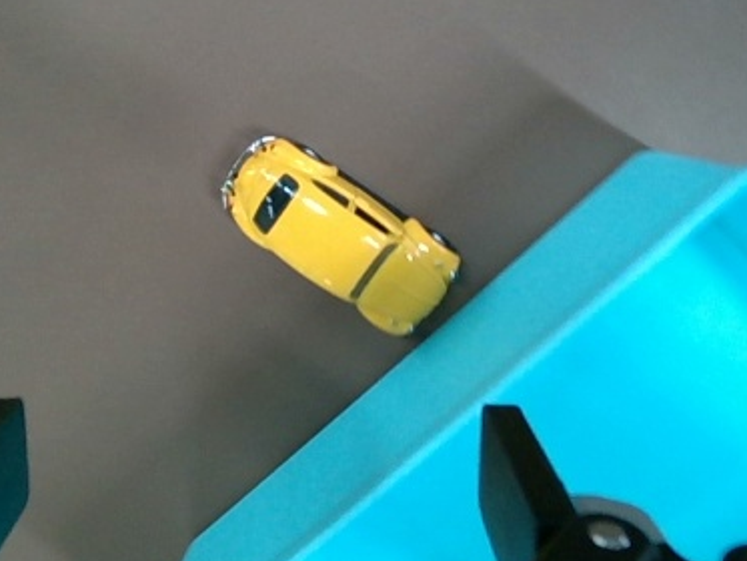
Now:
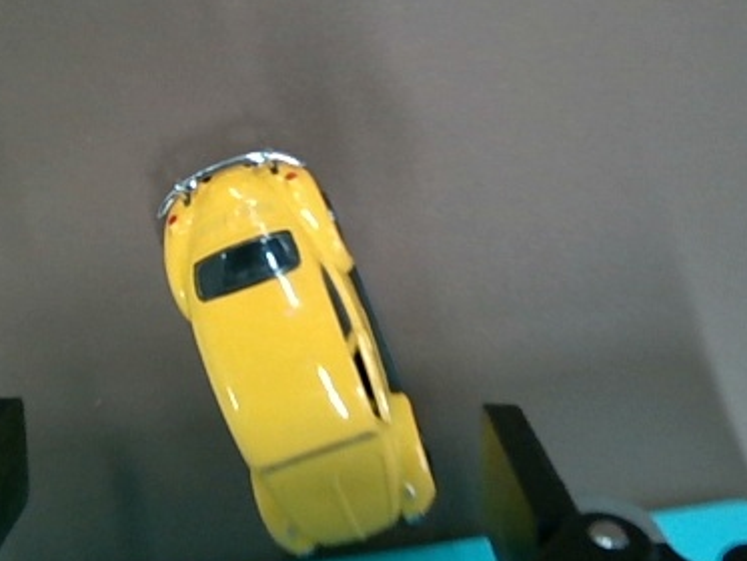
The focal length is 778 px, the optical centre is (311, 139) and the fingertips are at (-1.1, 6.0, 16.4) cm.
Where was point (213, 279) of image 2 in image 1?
[266, 220]
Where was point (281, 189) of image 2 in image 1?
[271, 156]
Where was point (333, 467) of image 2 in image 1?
[387, 273]
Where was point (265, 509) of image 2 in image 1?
[374, 319]
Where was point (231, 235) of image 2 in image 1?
[261, 193]
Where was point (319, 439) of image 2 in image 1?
[367, 263]
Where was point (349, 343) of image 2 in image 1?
[350, 208]
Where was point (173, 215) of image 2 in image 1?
[230, 204]
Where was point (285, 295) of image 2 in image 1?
[304, 204]
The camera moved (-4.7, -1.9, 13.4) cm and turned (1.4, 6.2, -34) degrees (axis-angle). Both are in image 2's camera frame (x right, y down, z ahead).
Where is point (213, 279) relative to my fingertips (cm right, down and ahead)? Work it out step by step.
In image 1: (266, 220)
Lens distortion: small
Corrected for the turn = (266, 220) rotated by (-1.4, -6.2, 34) degrees = (141, 175)
Shift in y = 175 - 279 = -104 px
Pixels from centre = 175 - 139 = 36 px
Depth = (focal length * move down - pixels from centre * move ahead) / shift = (778 * (-1.9) - 36 * 13.4) / (-104) = (-1478.2 - 482.4) / (-104) = -1960.6 / (-104) = 18.9 cm
Right of the camera = (x - centre x) * depth / focal length = (213 - 311) * 18.9 / 778 = -2.4 cm
Down from the camera = (y - centre y) * depth / focal length = (279 - 139) * 18.9 / 778 = 3.4 cm
Offset = (right, down, depth) - fingertips = (-2.4, 3.4, 18.9) - (-1.1, 6.0, 16.4) = (-1.3, -2.6, 2.5) cm
If I closed now, would that point be between the fingertips? no
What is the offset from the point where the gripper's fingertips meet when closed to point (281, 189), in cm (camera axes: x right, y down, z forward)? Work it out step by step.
In image 1: (271, 156)
Lens distortion: small
Corrected for the turn = (271, 156) rotated by (-1.4, -6.2, 34) degrees = (182, 124)
Shift in x = 182 - 281 = -99 px
Pixels from centre = 182 - 311 = -129 px
Depth = (focal length * move right - pixels from centre * move ahead) / shift = (778 * (-4.7) - (-129) * 13.4) / (-99) = (-3656.6 - (-1728.6)) / (-99) = -1928 / (-99) = 19.5 cm
Right of the camera = (x - centre x) * depth / focal length = (281 - 311) * 19.5 / 778 = -0.8 cm
Down from the camera = (y - centre y) * depth / focal length = (189 - 139) * 19.5 / 778 = 1.3 cm
Offset = (right, down, depth) - fingertips = (-0.8, 1.3, 19.5) - (-1.1, 6.0, 16.4) = (0.3, -4.7, 3.1) cm
If I closed now, would that point be between the fingertips? no
